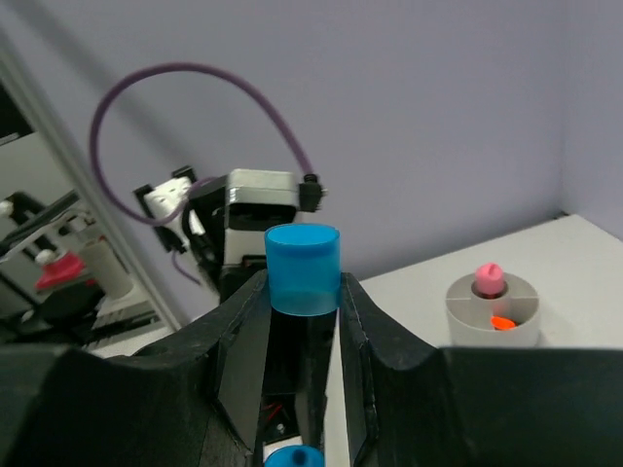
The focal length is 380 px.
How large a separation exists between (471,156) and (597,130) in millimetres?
243

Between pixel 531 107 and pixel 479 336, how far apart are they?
0.540 m

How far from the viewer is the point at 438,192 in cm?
89.5

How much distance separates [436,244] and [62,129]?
84.6 cm

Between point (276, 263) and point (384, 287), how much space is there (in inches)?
30.66

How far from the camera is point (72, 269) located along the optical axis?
52.95 inches

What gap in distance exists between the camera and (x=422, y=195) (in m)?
0.893

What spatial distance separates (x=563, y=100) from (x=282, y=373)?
35.66 inches

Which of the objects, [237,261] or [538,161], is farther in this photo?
[538,161]

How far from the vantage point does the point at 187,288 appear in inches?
36.53

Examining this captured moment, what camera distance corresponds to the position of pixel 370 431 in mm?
62

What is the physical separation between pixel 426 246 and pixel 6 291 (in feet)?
8.327

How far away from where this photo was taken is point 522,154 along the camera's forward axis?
0.883m

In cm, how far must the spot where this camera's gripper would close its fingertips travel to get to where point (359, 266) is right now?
81.9

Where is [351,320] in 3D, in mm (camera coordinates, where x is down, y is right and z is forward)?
(23, 8, 96)

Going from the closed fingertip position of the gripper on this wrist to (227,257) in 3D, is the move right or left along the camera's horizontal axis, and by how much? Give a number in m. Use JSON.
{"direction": "left", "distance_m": 0.056}

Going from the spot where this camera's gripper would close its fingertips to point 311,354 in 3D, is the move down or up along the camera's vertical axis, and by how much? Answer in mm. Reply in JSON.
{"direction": "down", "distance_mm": 56}

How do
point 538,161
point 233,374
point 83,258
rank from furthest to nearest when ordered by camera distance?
point 83,258 → point 538,161 → point 233,374

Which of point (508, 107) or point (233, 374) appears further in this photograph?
point (508, 107)

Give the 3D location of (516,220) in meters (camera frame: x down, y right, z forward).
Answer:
(-0.026, 0.499, 0.965)

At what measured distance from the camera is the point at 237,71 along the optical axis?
28.01 inches

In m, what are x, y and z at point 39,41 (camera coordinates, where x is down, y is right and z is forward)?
(-0.324, -0.479, 0.645)

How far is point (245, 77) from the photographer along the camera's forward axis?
0.718 metres

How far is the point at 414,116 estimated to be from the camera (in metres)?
0.802

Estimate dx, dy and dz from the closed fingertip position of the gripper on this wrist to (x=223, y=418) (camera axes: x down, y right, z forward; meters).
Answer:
(0.018, -0.013, -0.074)

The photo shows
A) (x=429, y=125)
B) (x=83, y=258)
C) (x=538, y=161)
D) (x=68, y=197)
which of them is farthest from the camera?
(x=83, y=258)

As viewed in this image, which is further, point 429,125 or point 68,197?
point 68,197
